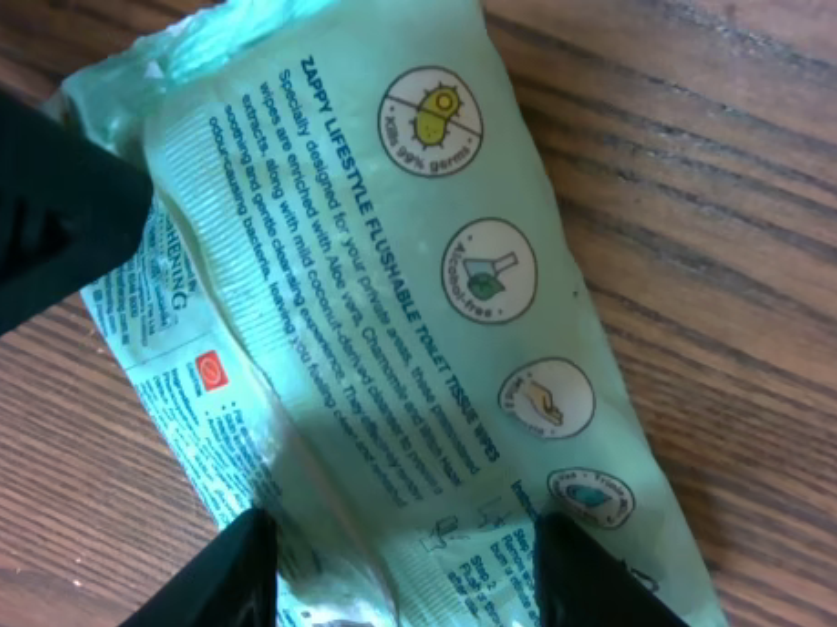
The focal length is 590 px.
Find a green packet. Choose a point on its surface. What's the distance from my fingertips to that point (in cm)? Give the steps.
Where the fingertips would meet: pixel (421, 542), depth ≈ 9.5 cm
Green packet: pixel (345, 318), depth ≈ 7.6 cm
Forward = object depth - fingertip depth = 7.6 - 9.5 = -1.9 cm
Right of the fingertips ≈ -1.0 cm
Down from the fingertips ≈ -3.6 cm
Straight-line distance = √(forward² + right² + down²) = √((-1.9)² + (-1.0)² + (-3.6)²) = 4.2 cm
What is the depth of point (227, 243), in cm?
7.8
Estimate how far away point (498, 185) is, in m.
0.072
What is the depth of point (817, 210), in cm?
8.7
